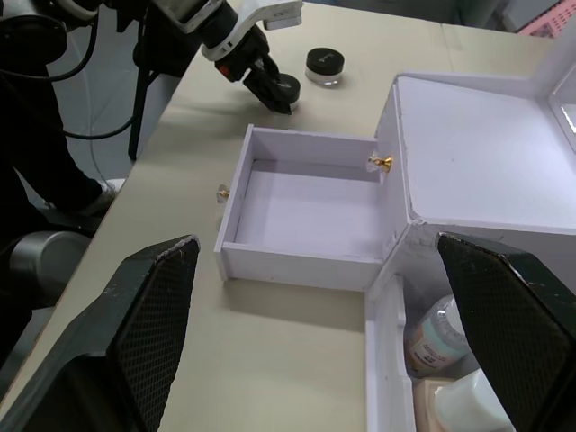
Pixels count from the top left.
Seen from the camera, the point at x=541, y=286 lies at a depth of 6.7 centimeters.
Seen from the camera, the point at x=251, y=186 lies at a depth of 36.1 centimeters.
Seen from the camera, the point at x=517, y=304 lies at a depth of 6.8 centimeters.
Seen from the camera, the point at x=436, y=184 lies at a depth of 22.6 centimeters.
